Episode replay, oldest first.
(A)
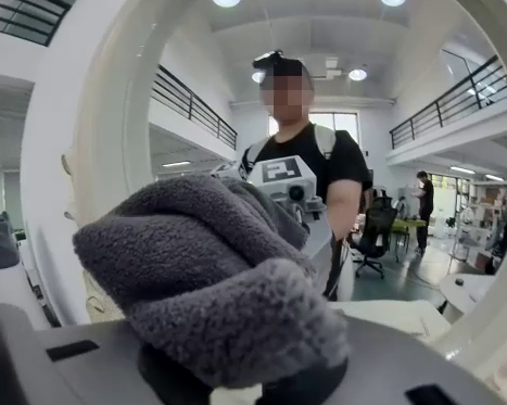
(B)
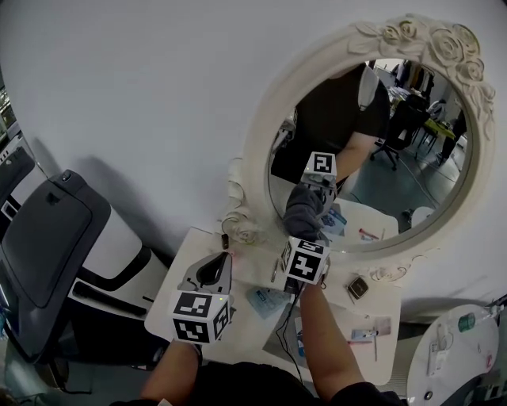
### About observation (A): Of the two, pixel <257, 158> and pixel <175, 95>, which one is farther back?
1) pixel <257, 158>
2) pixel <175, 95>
2

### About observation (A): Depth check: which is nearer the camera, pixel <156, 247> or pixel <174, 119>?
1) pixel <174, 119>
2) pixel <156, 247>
2

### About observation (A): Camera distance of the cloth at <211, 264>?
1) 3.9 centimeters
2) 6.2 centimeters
2

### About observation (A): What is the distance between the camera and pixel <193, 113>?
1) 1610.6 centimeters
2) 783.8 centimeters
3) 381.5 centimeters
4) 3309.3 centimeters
3

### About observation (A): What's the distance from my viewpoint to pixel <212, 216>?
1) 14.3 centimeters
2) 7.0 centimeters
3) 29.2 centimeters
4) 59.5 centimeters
2

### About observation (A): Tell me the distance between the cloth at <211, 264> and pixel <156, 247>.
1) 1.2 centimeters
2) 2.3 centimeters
2

